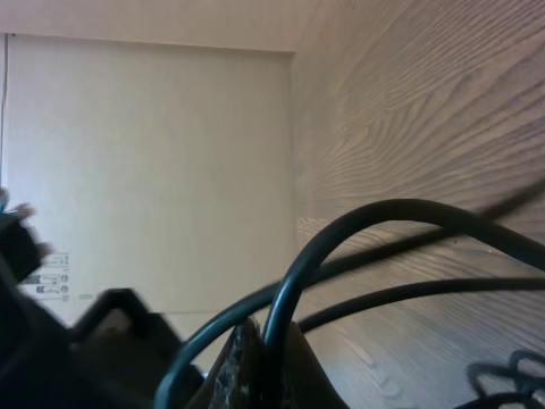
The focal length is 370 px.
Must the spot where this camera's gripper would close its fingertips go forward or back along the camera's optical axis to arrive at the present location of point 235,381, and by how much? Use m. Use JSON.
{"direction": "back", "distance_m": 0.032}

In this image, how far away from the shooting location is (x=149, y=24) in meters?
0.71

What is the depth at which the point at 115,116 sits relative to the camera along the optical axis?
0.86m

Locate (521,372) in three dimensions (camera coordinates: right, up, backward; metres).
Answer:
(0.151, -0.102, -0.220)

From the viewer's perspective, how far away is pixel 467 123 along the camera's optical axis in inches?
10.28

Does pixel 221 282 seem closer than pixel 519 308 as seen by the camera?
No

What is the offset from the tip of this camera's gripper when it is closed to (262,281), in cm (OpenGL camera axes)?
(-2.4, -15.3, -80.9)

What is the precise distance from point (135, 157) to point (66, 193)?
0.18 meters

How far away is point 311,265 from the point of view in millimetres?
88

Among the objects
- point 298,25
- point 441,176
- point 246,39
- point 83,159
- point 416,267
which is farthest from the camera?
point 83,159

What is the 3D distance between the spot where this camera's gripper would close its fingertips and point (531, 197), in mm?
190

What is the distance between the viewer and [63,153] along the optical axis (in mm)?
849

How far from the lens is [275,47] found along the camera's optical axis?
0.81 metres

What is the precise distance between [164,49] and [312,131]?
0.44 m

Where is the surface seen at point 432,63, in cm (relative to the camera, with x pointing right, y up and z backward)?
(13.2, 11.7, -30.2)

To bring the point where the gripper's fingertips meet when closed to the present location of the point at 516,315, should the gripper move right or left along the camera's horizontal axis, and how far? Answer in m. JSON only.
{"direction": "right", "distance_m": 0.148}

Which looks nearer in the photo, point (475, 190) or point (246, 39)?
point (475, 190)

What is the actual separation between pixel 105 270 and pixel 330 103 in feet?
2.09

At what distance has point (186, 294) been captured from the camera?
885 mm

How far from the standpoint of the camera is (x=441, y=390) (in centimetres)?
30.5

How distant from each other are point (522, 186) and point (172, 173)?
0.77 meters

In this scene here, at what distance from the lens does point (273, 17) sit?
68.1cm

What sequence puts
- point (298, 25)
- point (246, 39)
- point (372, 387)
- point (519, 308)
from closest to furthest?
point (519, 308), point (372, 387), point (298, 25), point (246, 39)

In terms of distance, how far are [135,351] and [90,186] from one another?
2.680 ft

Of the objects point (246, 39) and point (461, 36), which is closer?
point (461, 36)

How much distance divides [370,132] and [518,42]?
221mm

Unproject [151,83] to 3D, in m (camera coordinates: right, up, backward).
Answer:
(-0.285, 0.286, -0.870)
